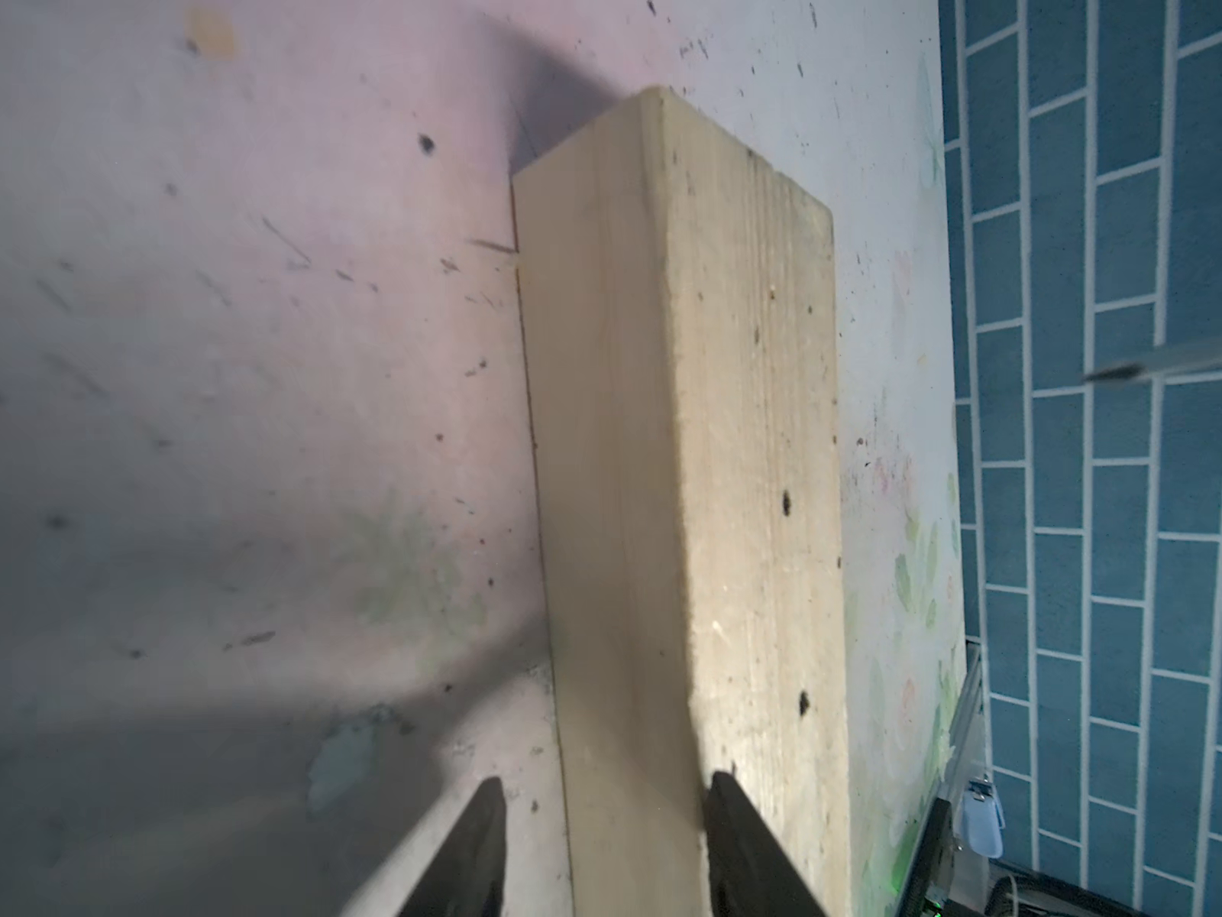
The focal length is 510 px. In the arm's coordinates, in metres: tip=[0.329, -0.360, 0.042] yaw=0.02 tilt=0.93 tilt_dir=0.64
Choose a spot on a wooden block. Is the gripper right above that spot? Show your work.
Wooden block: pixel (677, 246)
Where the gripper would land: (520, 739)
Offset right in the image ≈ 0.004 m
Offset up in the image ≈ 0.091 m
Image right, in the arm's axes = (cos(yaw), sin(yaw)) = (cos(0.02), sin(0.02)) = (1.000, 0.020)
Image up, in the arm's axes = (-sin(yaw), cos(yaw)) = (-0.020, 1.000)
Move = offset right × image right + offset up × image up = 0.004 × (1.000, 0.020) + 0.091 × (-0.020, 1.000) = (0.002, 0.091) m
Target = tip + move = (0.329, -0.360) + (0.002, 0.091) = (0.331, -0.269) m
Distance to move = √(0.002² + 0.091²) = 0.091 m
Lined up (within 0.02 m)? 0.091 ≥ 0.02, so no
